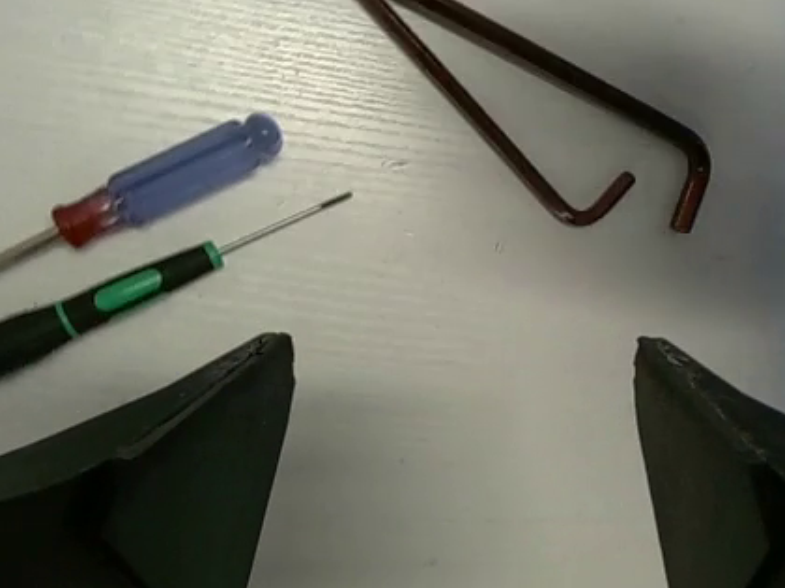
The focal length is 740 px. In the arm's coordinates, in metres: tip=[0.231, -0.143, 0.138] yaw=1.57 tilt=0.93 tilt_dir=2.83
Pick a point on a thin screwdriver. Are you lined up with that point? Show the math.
Thin screwdriver: pixel (8, 346)
Spot straight below the gripper: (344, 310)
Offset right in the picture ≈ -0.104 m
Offset up in the picture ≈ -0.008 m
Picture right, in the arm's axes = (cos(yaw), sin(yaw)) = (cos(1.57), sin(1.57)) = (0.001, 1.000)
Picture up, in the arm's axes = (-sin(yaw), cos(yaw)) = (-1.000, 0.001)
Move = offset right × picture right + offset up × picture up = -0.104 × (0.001, 1.000) + (-0.008) × (-1.000, 0.001) = (0.008, -0.104) m
Goal = tip + move = (0.231, -0.143) + (0.008, -0.104) = (0.239, -0.247) m
Distance to move = √(0.008² + (-0.104)²) = 0.104 m
Lined up (within 0.02 m)? 0.104 ≥ 0.02, so no
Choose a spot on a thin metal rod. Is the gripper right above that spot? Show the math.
Thin metal rod: pixel (303, 215)
Spot straight below the gripper: (344, 310)
Offset right in the picture ≈ -0.014 m
Offset up in the picture ≈ 0.034 m
Picture right, in the arm's axes = (cos(yaw), sin(yaw)) = (cos(1.57), sin(1.57)) = (0.001, 1.000)
Picture up, in the arm's axes = (-sin(yaw), cos(yaw)) = (-1.000, 0.001)
Move = offset right × picture right + offset up × picture up = -0.014 × (0.001, 1.000) + 0.034 × (-1.000, 0.001) = (-0.034, -0.014) m
Goal = tip + move = (0.231, -0.143) + (-0.034, -0.014) = (0.197, -0.157) m
Distance to move = √((-0.034)² + (-0.014)²) = 0.037 m
Lined up (within 0.02 m)? 0.037 ≥ 0.02, so no
